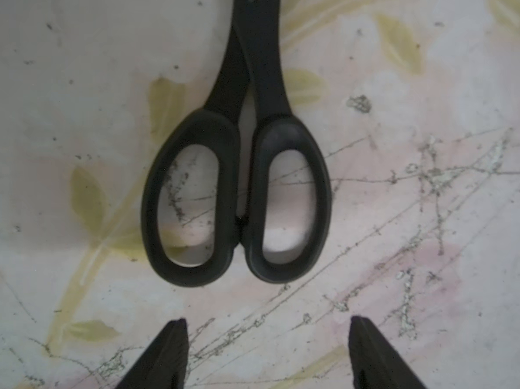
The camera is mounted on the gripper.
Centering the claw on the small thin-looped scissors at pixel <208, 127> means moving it 1 in to the left and 2 in up.
